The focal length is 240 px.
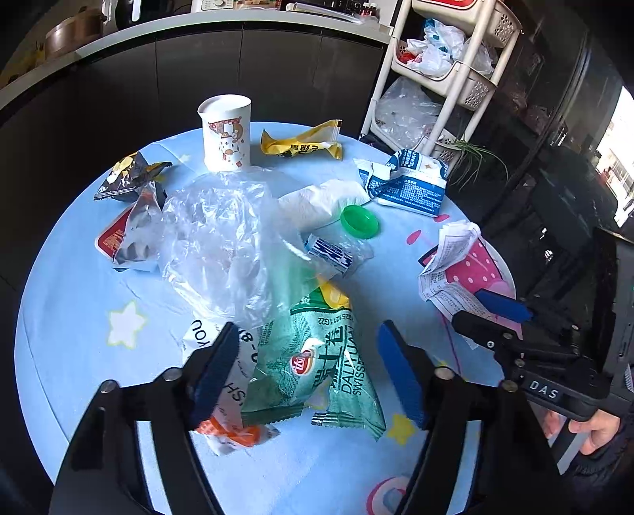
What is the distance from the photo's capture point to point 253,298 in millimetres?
116

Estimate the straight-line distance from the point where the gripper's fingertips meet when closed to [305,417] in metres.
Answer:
0.06

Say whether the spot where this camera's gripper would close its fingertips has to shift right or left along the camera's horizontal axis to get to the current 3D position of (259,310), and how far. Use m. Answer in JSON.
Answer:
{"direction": "left", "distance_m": 0.025}

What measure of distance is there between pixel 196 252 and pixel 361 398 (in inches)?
4.38

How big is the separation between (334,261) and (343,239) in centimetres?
4.3

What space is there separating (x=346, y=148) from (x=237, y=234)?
0.26 metres

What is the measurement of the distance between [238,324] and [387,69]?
958 mm

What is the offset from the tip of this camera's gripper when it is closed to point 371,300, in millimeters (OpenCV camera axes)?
(49, -7, 58)

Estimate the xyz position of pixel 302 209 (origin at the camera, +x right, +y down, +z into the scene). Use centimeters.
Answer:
(-0.7, -4.9, 20.9)

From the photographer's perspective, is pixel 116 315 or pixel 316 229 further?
pixel 316 229

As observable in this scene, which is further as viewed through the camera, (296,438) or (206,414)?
(296,438)

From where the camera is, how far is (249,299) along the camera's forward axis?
4.55 inches

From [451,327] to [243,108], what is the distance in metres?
0.28

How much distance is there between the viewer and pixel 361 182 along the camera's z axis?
275 millimetres

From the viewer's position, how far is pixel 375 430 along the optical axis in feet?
0.31

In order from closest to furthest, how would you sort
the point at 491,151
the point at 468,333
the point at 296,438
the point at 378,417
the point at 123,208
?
the point at 378,417
the point at 296,438
the point at 468,333
the point at 123,208
the point at 491,151

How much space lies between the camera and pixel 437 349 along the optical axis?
0.17 metres

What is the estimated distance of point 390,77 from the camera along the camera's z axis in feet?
2.26

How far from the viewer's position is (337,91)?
0.87 m

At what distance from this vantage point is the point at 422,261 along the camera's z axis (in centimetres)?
22.2

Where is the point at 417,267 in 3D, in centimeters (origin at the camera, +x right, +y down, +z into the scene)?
(10.1, 0.1, 21.6)

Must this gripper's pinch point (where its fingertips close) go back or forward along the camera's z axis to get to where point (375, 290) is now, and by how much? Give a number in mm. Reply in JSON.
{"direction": "forward", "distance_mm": 64}

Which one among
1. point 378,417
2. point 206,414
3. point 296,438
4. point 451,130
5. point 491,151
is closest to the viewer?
point 206,414

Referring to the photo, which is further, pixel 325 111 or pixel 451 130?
pixel 325 111

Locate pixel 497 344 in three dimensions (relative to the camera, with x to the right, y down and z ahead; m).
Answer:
(0.124, 0.052, 0.120)

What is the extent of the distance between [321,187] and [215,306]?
165 mm

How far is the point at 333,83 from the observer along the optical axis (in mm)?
827
